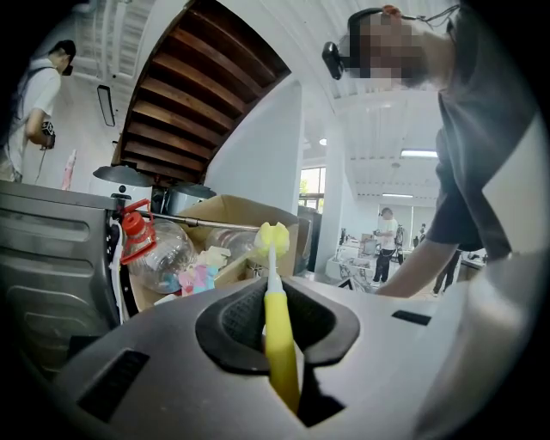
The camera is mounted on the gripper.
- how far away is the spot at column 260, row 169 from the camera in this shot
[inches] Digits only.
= 49.1
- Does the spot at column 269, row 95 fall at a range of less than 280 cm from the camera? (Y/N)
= Y
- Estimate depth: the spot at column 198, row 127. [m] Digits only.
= 1.282
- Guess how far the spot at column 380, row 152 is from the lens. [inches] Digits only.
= 90.9
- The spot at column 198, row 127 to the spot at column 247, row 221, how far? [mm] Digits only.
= 1459
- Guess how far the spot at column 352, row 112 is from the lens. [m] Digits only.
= 1.502
